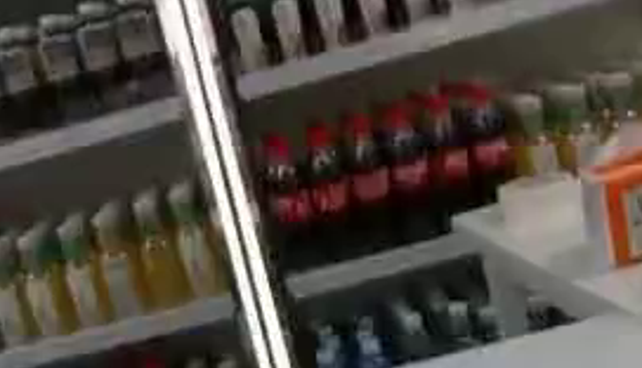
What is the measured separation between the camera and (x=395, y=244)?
54.34 inches

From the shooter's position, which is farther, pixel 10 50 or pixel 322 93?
pixel 322 93

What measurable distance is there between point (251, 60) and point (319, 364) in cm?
53.7

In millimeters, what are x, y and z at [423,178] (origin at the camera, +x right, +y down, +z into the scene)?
(171, -7, 1388)

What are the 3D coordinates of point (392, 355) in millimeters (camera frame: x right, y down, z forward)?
(124, 304, 1394)

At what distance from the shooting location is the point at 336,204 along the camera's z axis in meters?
1.383

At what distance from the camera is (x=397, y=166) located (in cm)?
139.2

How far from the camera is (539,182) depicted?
115.0cm

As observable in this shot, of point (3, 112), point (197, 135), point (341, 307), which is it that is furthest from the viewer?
point (341, 307)

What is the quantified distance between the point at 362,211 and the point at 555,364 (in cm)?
82.6

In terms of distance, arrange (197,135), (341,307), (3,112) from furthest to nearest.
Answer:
(341,307) > (3,112) > (197,135)

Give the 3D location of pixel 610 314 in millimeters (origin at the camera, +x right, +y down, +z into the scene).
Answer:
(243, 113, 696)

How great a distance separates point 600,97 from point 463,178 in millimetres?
265

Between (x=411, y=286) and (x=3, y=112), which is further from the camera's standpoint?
(x=411, y=286)

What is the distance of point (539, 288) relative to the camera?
87.1cm

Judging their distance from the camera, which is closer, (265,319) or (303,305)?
(265,319)

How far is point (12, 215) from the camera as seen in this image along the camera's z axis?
65.17 inches

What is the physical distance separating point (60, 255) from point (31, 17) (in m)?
0.537

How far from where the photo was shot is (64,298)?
1360mm

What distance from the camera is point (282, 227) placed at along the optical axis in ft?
4.510

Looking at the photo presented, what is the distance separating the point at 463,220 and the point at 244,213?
13.25 inches

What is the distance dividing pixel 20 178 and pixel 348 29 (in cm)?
77.8

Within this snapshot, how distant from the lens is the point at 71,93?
140.3 cm
